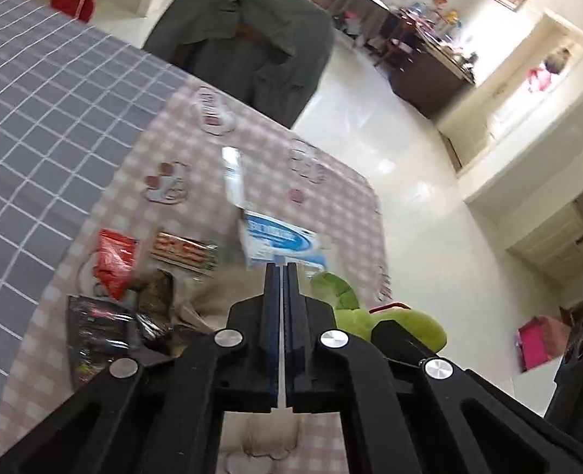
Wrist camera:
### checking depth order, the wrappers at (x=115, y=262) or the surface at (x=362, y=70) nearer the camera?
wrappers at (x=115, y=262)

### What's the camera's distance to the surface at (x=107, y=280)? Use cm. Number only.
25

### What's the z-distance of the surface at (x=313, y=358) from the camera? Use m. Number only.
0.08

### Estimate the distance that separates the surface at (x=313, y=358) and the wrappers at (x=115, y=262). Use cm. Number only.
24

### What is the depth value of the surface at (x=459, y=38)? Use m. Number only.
3.50

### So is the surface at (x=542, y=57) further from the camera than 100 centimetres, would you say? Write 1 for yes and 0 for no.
1

